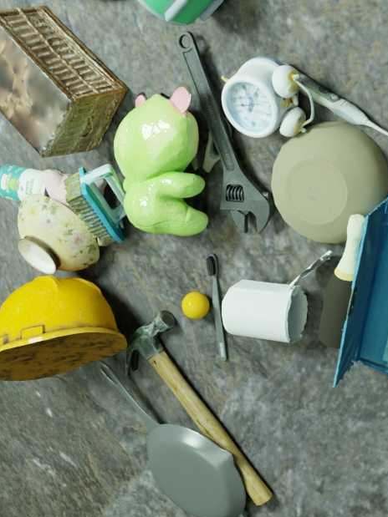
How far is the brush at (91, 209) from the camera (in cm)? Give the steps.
Edges: (101, 165), (101, 245)
Real size across the view ~ 11.6 cm
Apparent size = 245 - 165 = 80 px
Focal length ~ 770 px
Depth = focal length * real size / apparent size = 770 * 11.6 / 80 = 111.7 cm
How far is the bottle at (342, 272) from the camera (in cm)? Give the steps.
Edges: (355, 213), (328, 347)
Real size across the view ~ 17.0 cm
Apparent size = sqrt((355 - 328)**2 + (347 - 213)**2) = 137 px
Depth = focal length * real size / apparent size = 770 * 17.0 / 137 = 95.5 cm
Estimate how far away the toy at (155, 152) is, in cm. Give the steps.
Edges: (155, 93), (172, 235)
Real size across the view ~ 18.9 cm
Apparent size = sqrt((172 - 155)**2 + (235 - 93)**2) = 143 px
Depth = focal length * real size / apparent size = 770 * 18.9 / 143 = 101.8 cm
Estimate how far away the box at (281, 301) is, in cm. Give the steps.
Edges: (226, 292), (333, 256)
Real size across the view ~ 14.9 cm
Apparent size = sqrt((333 - 226)**2 + (292 - 256)**2) = 113 px
Depth = focal length * real size / apparent size = 770 * 14.9 / 113 = 101.5 cm
